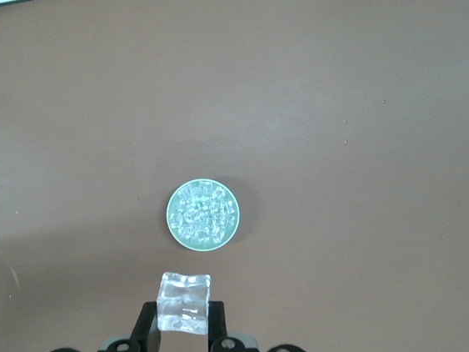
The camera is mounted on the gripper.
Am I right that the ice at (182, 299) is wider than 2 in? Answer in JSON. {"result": false}
